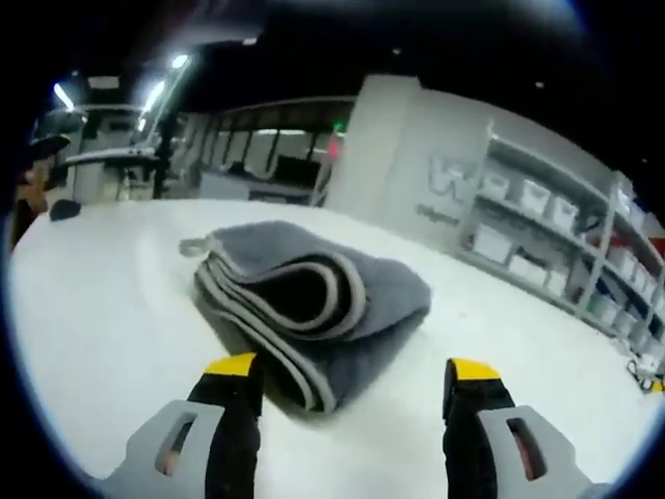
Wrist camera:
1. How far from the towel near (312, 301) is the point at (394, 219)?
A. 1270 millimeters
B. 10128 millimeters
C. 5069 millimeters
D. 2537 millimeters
D
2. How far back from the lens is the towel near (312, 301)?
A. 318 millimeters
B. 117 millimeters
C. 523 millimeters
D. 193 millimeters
B
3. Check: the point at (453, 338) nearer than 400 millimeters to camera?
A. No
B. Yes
B
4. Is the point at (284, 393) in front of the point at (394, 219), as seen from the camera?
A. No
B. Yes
B
